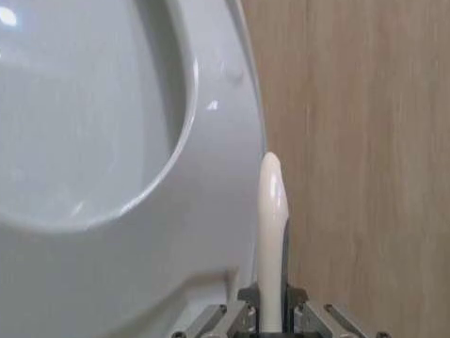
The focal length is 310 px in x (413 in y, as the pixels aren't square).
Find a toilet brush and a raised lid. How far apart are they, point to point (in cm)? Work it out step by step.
Toilet brush: at (274, 235), depth ≈ 18.2 cm
Raised lid: at (50, 114), depth ≈ 26.2 cm
Difference in the image plane ≈ 20.2 cm
Depth difference = 26.2 − 18.2 = 8.0 cm
Distance = √(difference in the image plane² + depth difference²) = √(20.2² + 8.0²) = 21.7 cm
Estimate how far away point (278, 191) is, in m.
0.190
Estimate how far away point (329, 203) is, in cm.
61.2
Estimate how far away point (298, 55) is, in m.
0.677
